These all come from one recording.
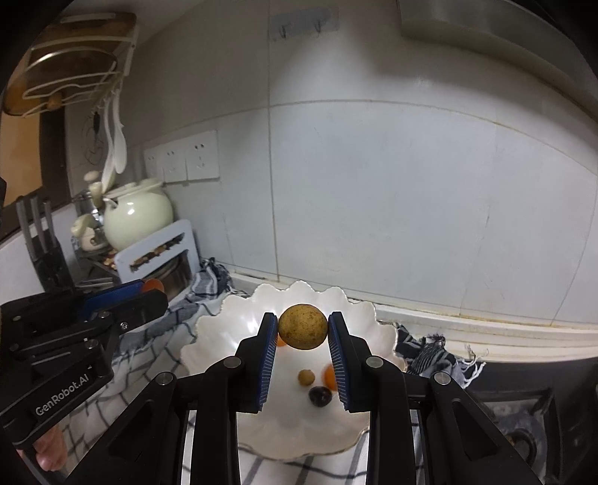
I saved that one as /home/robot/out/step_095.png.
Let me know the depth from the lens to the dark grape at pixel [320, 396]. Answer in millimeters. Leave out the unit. 243
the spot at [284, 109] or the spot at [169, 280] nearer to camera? spot at [284, 109]
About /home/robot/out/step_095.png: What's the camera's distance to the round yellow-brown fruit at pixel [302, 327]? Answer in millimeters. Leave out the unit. 113
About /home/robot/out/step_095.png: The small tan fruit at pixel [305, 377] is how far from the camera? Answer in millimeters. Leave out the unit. 275
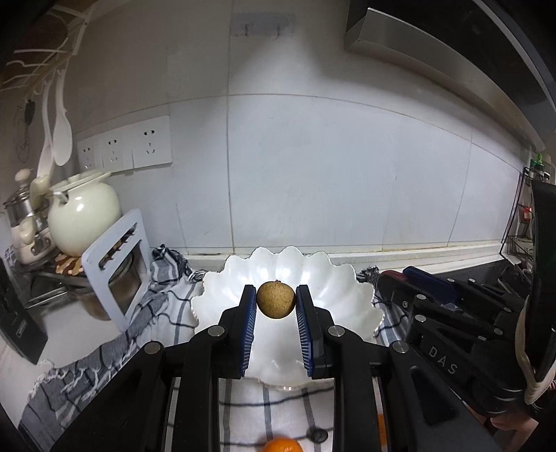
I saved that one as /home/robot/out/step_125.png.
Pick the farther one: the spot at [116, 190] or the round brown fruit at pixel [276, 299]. spot at [116, 190]
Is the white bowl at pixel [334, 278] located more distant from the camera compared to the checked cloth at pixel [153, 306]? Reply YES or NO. YES
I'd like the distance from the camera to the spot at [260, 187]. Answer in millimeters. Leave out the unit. 385
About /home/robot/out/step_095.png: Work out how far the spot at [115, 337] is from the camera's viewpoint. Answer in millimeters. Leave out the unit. 80
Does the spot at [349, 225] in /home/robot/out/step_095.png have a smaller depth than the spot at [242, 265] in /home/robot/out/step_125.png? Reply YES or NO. YES
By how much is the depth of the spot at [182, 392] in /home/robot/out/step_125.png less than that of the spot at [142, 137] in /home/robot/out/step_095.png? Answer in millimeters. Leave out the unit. 367
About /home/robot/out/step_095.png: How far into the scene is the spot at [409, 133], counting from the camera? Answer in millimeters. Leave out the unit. 245
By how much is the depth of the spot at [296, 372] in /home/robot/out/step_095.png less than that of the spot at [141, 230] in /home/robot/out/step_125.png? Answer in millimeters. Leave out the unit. 65
